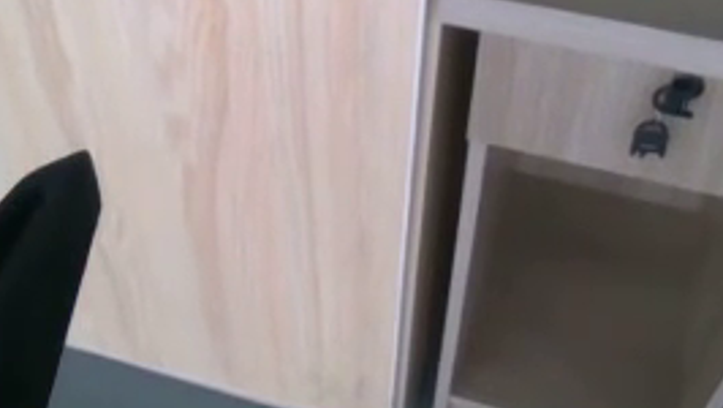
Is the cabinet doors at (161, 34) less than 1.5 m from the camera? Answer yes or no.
Yes
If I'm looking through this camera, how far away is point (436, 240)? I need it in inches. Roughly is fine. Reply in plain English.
The range from the camera to point (436, 240) is 34 in.
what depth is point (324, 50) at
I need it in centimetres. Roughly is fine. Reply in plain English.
Point (324, 50) lies at roughly 66 cm from the camera.
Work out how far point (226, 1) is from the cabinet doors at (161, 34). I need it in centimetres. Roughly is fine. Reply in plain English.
In the real scene, point (226, 1) and the cabinet doors at (161, 34) are separated by 7 cm, point to point.
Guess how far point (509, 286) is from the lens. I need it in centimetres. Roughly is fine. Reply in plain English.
Along the camera's viewing axis, point (509, 286) is 114 cm out.
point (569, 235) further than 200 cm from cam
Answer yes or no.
No
